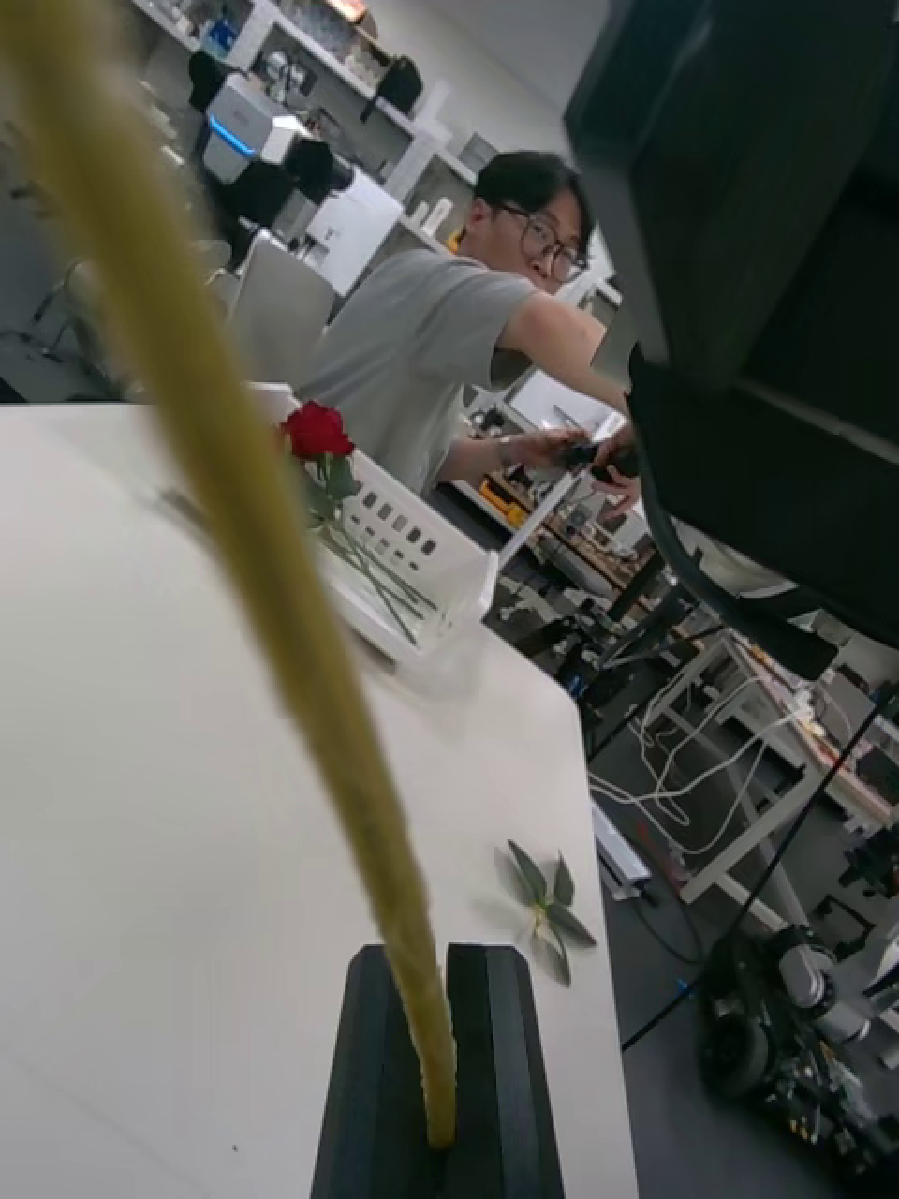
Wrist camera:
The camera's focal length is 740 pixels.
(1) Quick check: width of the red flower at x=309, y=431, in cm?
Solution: 6.6 cm.
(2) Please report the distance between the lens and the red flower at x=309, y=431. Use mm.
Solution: 852 mm.
